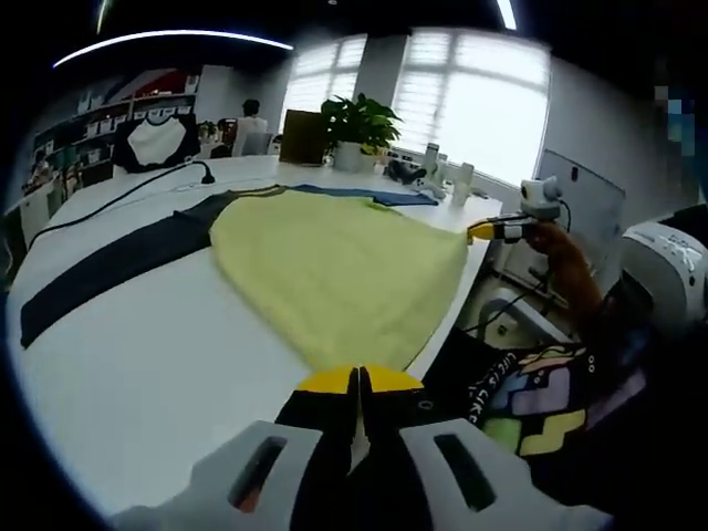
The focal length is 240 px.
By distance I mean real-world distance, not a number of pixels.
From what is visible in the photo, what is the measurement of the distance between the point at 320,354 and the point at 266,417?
5.7 cm

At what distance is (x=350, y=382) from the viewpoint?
9.5cm

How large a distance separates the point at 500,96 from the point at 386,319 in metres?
2.601

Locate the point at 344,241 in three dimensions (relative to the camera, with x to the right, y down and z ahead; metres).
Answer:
(-0.023, -0.026, 0.296)

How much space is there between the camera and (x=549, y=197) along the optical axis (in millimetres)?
290

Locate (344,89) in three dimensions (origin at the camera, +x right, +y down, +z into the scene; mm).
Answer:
(-254, -2471, 2644)

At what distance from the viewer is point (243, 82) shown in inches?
138.57

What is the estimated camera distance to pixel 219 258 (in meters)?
0.209

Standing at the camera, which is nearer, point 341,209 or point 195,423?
point 195,423

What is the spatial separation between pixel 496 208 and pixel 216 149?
315.0 cm

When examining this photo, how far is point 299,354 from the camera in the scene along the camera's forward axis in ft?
0.459

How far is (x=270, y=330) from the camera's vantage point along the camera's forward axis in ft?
0.499

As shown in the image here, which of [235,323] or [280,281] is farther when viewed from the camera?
[280,281]

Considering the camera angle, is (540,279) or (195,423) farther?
(540,279)

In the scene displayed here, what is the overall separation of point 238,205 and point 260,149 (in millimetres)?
2566

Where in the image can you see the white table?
(133, 365)

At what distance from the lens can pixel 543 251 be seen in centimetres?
33.3

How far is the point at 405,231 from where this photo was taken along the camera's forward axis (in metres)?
0.377

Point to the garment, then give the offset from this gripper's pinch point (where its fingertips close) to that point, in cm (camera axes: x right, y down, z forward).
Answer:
(332, 266), offset (-2.9, -4.7, 11.7)
